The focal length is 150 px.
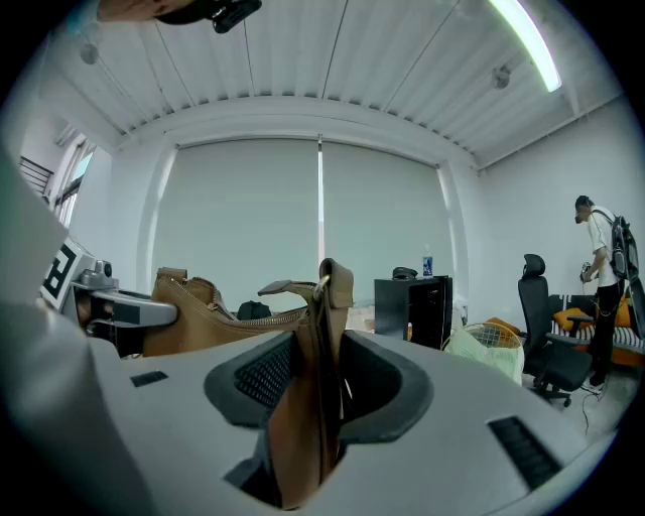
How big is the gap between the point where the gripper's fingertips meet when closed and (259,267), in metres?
1.26

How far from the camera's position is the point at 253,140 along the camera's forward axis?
4.382 feet

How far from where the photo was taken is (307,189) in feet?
4.57

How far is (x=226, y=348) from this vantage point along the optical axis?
6.6cm

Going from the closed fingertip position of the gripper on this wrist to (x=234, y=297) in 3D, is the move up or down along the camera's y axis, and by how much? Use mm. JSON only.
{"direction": "down", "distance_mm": 335}

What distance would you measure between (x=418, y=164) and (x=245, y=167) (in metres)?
2.16

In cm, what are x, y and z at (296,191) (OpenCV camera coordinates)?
(-23.3, -58.5, 137.2)

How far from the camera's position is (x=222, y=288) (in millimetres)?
1170

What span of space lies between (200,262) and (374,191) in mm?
1856

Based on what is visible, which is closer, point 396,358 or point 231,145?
point 396,358

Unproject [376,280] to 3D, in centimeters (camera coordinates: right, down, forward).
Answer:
(42.9, 21.3, 112.6)

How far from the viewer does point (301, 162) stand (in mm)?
1407

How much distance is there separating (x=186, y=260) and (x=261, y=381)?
1.61 metres

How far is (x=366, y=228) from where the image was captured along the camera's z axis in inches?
56.99

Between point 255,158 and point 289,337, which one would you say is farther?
point 255,158

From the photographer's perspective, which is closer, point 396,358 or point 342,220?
point 396,358

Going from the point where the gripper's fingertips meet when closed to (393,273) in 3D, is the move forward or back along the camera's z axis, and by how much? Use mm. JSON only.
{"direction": "forward", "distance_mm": 958}

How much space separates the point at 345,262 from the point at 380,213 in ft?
2.15

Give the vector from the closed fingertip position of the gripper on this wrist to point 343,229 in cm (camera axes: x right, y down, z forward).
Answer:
(21.4, -28.1, 130.1)

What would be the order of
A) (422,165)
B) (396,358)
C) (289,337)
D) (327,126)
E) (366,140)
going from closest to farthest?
1. (396,358)
2. (289,337)
3. (327,126)
4. (366,140)
5. (422,165)

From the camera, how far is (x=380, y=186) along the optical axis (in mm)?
1530

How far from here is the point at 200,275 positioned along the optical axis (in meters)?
1.14

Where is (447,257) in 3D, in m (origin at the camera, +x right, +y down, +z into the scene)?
(1.626, 0.054, 1.609)

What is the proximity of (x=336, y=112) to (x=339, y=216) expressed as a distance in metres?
1.14

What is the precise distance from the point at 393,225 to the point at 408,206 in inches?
13.94

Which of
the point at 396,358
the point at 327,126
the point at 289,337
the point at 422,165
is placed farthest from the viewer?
the point at 422,165

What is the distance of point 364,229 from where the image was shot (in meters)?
1.44
